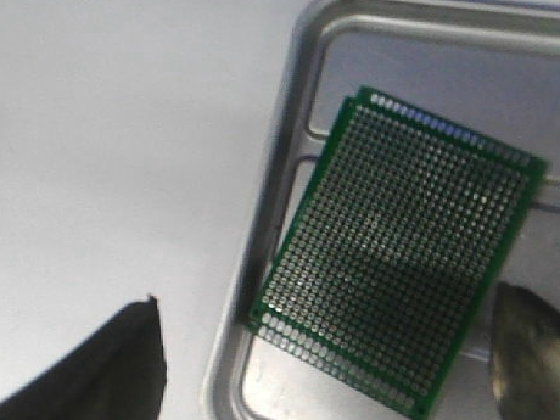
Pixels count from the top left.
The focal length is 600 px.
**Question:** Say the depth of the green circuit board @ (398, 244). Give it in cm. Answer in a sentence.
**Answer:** Judging by eye, the green circuit board @ (398, 244) is 18 centimetres from the camera.

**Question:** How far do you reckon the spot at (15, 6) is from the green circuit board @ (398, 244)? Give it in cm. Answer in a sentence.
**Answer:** The real-world distance between the spot at (15, 6) and the green circuit board @ (398, 244) is approximately 18 centimetres.

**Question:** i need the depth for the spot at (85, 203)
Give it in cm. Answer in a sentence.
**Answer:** The estimated depth of the spot at (85, 203) from the camera is 22 centimetres.

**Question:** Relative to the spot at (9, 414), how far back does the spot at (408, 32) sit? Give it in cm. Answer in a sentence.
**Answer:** Along the optical axis, the spot at (408, 32) is offset behind the spot at (9, 414) by 11 centimetres.

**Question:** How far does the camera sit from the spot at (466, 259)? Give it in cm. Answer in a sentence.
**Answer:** In this image, the depth of the spot at (466, 259) is roughly 17 centimetres.

